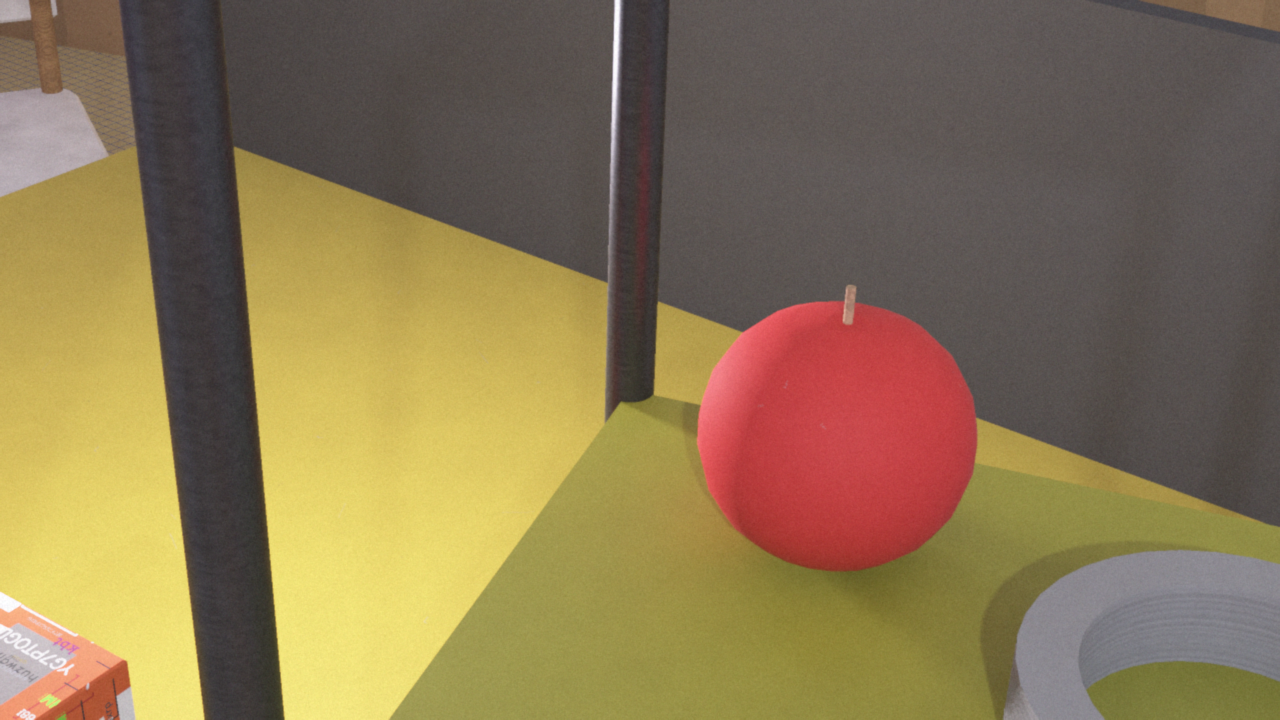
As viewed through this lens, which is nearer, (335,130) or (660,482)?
(660,482)

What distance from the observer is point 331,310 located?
1.23m

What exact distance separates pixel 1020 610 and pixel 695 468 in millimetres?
105

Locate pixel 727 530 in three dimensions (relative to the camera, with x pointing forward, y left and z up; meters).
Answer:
(0.490, -0.024, -0.047)

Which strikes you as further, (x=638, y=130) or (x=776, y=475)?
(x=638, y=130)

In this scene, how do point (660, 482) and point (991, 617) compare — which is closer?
point (991, 617)

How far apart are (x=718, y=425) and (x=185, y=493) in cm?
17.3

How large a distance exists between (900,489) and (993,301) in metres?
0.67

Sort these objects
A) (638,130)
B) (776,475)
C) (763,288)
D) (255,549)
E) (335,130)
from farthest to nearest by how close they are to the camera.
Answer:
(335,130)
(763,288)
(638,130)
(776,475)
(255,549)

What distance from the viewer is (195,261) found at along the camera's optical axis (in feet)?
0.95

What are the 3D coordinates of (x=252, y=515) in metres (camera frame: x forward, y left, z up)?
(0.318, 0.070, -0.028)

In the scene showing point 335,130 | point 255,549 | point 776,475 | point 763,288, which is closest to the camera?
point 255,549

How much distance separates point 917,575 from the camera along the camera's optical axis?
18.66 inches

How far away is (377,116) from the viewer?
1.35 m

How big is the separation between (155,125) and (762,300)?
3.052 ft

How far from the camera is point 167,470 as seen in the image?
104.6 centimetres

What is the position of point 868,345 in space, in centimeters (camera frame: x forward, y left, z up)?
(44.6, -5.8, 0.4)

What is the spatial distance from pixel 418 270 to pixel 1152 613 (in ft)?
2.96

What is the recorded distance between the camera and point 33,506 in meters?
1.01

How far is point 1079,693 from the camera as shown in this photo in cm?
39.7

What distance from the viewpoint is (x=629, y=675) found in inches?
17.11

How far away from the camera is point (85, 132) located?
2281mm

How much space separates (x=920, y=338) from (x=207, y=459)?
21.0 cm
